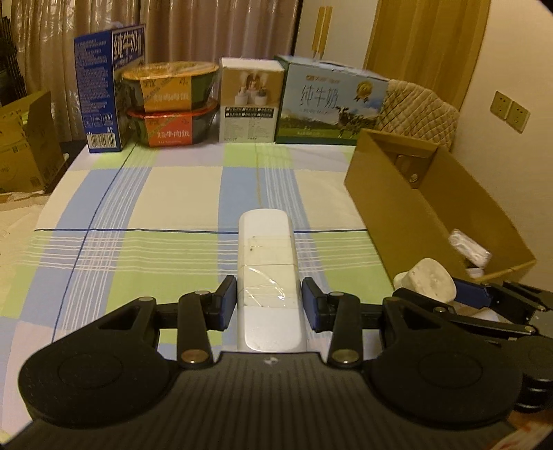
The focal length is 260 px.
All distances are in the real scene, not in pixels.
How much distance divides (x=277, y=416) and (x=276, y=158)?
21.16 inches

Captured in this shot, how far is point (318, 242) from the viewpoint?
393 mm

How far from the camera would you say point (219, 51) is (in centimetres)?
119.0

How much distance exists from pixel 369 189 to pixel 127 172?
454 mm

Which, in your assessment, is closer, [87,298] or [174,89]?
[87,298]

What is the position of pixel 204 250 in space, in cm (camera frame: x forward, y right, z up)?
(35.3, -9.3, -4.4)

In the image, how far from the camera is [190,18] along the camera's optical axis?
104.9 cm

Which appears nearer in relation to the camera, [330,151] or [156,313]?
[156,313]

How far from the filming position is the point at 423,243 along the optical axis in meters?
0.275

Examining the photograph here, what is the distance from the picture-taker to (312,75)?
490 mm

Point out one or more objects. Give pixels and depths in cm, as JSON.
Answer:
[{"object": "plug", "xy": [429, 281], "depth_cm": 16.4}, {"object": "open cardboard box", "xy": [390, 207], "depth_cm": 34.9}, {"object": "checked tablecloth", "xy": [165, 214], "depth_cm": 38.9}]

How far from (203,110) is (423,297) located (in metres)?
0.510

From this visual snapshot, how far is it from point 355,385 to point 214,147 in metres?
0.561

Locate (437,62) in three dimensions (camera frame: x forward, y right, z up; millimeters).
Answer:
(623, 576, 537)

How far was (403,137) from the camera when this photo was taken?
1.442 ft

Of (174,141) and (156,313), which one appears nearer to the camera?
(156,313)

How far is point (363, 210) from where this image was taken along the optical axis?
43.7 centimetres

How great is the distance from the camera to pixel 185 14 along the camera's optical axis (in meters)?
1.014
